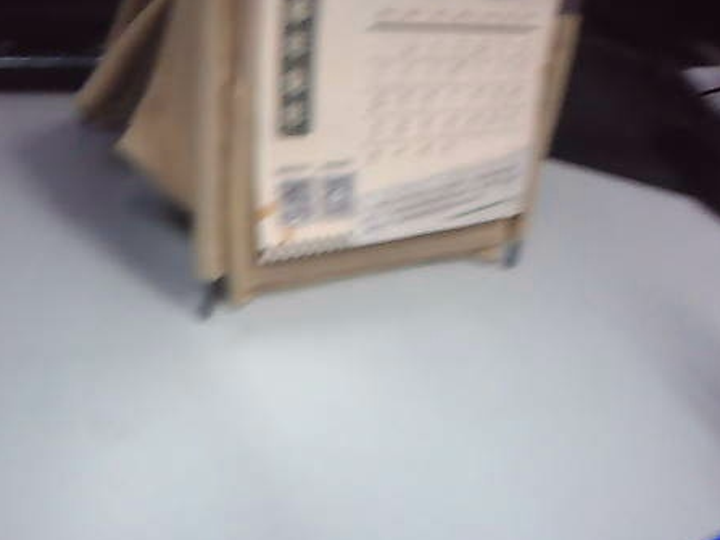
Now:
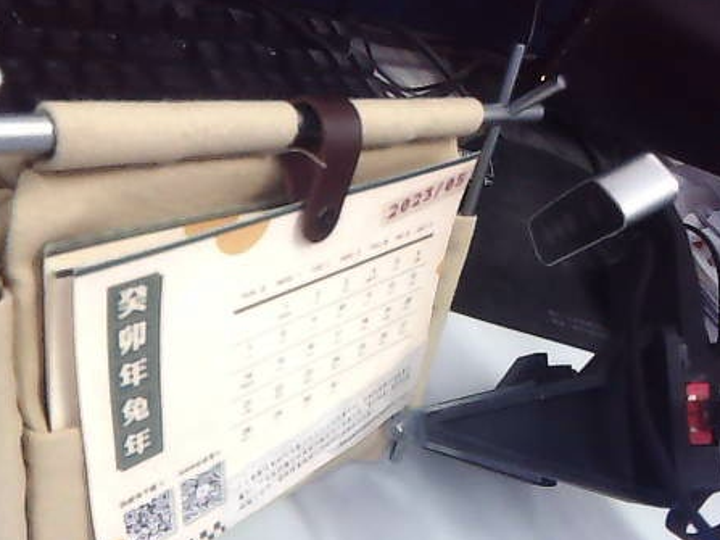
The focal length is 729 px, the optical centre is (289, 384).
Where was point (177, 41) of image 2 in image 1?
out of view
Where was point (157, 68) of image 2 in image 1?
out of view
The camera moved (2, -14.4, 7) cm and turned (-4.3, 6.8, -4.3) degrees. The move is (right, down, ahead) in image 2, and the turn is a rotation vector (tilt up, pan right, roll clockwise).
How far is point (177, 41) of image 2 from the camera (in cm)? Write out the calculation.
Match in image 1: out of view, so can't triangulate
Depth ≈ 37.9 cm
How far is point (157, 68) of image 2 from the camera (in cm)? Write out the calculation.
Match in image 1: out of view, so can't triangulate
Depth ≈ 36.1 cm
